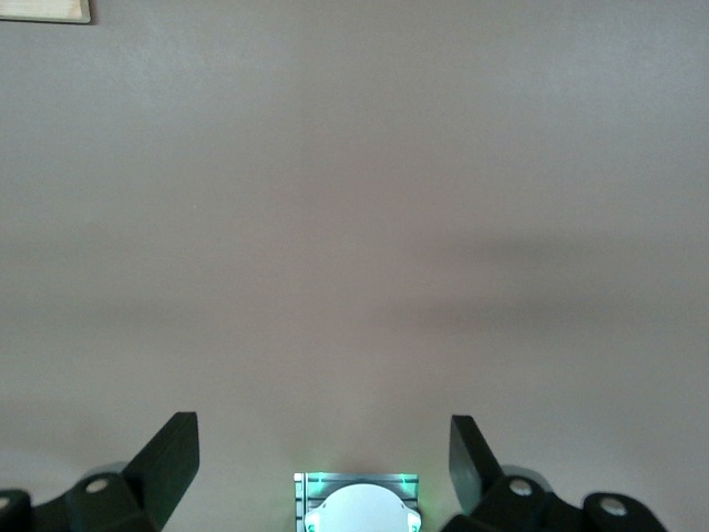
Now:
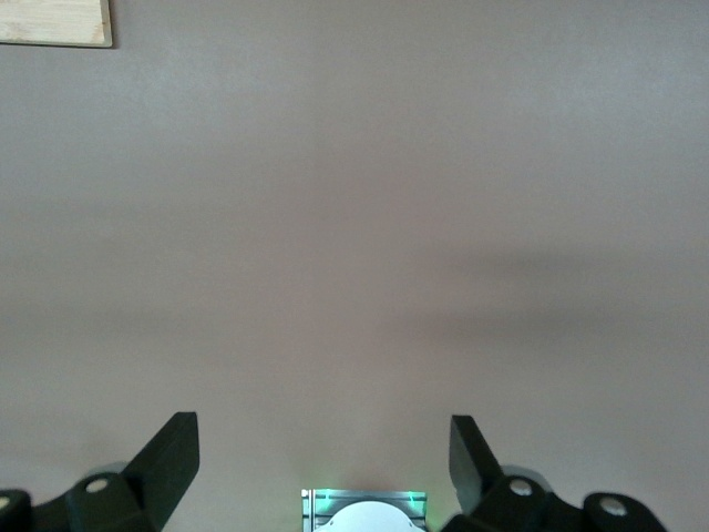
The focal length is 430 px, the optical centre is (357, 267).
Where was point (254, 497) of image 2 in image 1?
[247, 481]
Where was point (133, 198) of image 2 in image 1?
[117, 182]
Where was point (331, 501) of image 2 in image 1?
[324, 484]
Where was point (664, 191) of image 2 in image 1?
[655, 172]
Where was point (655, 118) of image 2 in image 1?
[648, 97]
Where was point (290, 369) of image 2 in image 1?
[281, 354]
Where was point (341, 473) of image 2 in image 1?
[334, 457]
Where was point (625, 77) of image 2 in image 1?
[618, 55]
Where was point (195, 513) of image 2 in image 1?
[188, 498]
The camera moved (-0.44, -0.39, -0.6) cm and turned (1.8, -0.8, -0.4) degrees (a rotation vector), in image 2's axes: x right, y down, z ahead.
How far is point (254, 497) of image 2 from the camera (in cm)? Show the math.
Match in image 1: (247, 481)
Lens distortion: small
With the camera's turn undone = (247, 481) rotated by (-1.8, 0.8, 0.4) degrees = (250, 497)
Disparity in x = 250 - 254 = -4 px, too small to triangulate
Estimated depth: about 67.1 cm
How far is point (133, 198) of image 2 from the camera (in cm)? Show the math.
Match in image 1: (117, 182)
Lens distortion: small
With the camera's turn undone = (117, 182) rotated by (-1.8, 0.8, 0.4) degrees = (127, 195)
Disparity in x = 127 - 133 = -6 px, too small to triangulate
Estimated depth: about 54.5 cm
